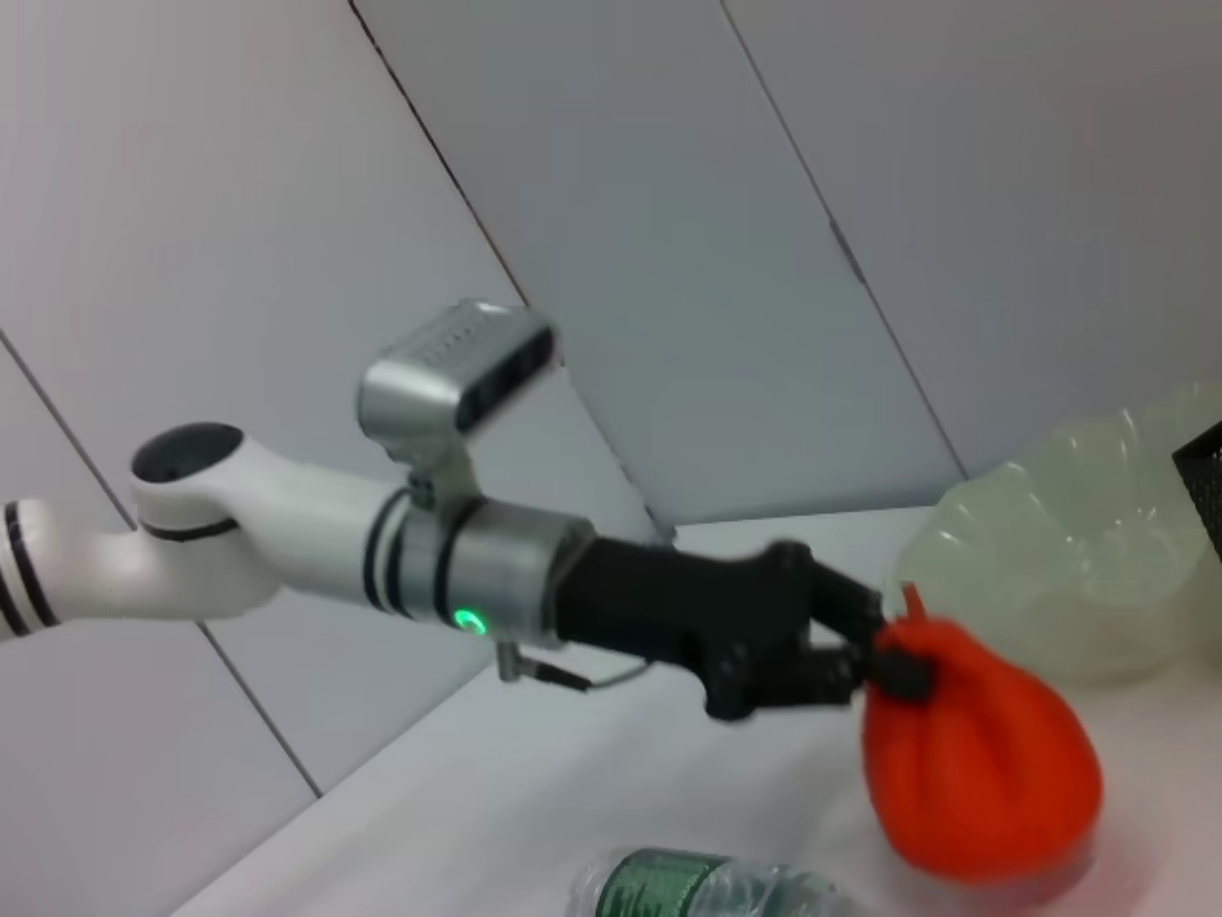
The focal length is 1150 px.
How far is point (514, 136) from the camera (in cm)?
96.0
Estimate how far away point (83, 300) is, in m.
0.880
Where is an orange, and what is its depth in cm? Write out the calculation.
Position in the image: (982, 761)
Endpoints: (868, 695), (1078, 844)
Size in the image = √((1078 - 868)² + (844 - 695)²) = 257 px
Real size ≈ 8.6 cm
Depth = focal length · real size / size in the image = 1150 · 8.6 / 257 = 38.5 cm
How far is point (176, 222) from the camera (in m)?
0.921
